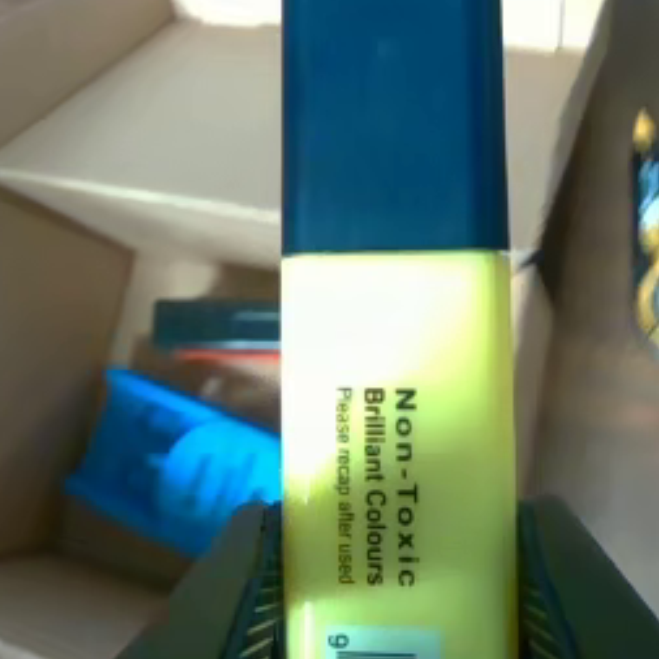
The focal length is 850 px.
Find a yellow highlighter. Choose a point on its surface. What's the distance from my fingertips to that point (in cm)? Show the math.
Where the fingertips would meet: at (409, 561), depth ≈ 9.5 cm
Yellow highlighter: at (399, 493), depth ≈ 8.1 cm
Forward = object depth - fingertip depth = 8.1 - 9.5 = -1.4 cm
Right of the fingertips ≈ -0.1 cm
Down from the fingertips ≈ -1.2 cm
Total distance = √(forward² + right² + down²) = √((-1.4)² + (-0.1)² + (-1.2)²) = 1.8 cm
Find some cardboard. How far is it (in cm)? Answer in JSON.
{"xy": [110, 95], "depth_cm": 32.7}
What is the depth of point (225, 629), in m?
0.066
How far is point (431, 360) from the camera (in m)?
0.082
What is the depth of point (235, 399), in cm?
35.0
